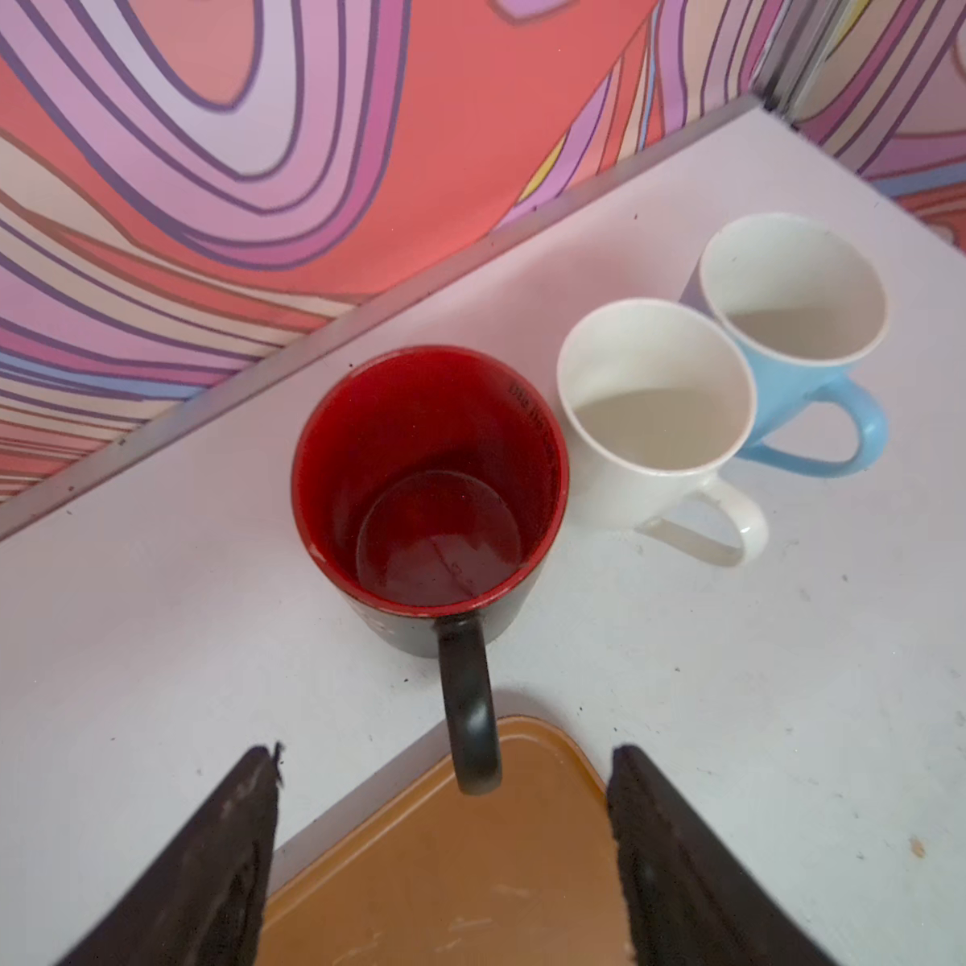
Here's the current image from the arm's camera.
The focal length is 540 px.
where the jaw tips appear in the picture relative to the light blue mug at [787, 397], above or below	below
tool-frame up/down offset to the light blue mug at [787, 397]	0.7 centimetres up
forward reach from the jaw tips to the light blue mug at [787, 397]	17.1 centimetres
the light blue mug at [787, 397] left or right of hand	right
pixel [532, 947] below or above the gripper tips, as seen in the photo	below
